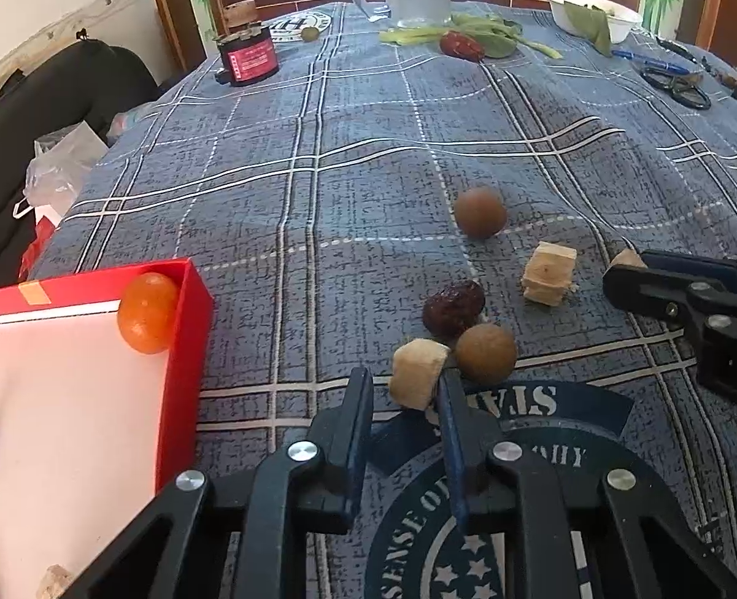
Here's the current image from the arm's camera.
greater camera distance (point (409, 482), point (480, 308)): point (480, 308)
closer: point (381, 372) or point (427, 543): point (427, 543)
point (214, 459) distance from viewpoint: 125 millimeters
